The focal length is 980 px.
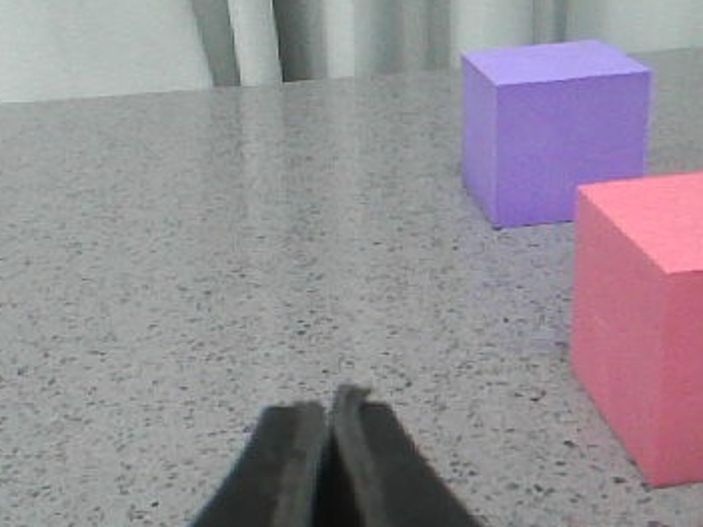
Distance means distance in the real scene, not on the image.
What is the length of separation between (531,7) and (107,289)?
40.8cm

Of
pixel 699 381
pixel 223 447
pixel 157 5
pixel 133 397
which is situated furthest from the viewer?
pixel 157 5

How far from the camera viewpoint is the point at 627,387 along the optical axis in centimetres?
25.3

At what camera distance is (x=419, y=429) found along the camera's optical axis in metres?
0.273

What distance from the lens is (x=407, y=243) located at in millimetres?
389

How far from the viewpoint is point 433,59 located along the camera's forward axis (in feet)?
2.226

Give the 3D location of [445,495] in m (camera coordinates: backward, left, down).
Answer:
(-0.095, -0.009, 0.022)

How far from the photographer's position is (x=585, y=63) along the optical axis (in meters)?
0.394

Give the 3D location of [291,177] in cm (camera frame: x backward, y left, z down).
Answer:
(-46.9, 2.9, -4.1)

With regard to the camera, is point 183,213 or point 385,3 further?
point 385,3

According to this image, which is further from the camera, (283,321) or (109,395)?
(283,321)

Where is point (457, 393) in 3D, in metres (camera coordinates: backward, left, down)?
(-0.288, -0.031, 0.038)

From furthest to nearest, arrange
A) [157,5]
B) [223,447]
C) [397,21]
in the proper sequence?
[397,21] > [157,5] > [223,447]

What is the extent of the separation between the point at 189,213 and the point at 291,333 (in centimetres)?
12.7

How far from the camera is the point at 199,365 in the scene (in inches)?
12.22

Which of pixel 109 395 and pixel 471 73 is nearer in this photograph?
pixel 109 395

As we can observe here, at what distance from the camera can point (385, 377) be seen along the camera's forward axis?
0.979 ft

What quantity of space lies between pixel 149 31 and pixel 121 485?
0.421 m

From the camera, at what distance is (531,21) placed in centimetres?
66.7

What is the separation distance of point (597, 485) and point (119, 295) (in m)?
0.190

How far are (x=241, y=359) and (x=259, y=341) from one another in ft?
0.040

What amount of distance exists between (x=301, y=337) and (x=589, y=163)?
5.67 inches

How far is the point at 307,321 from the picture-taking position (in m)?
0.335
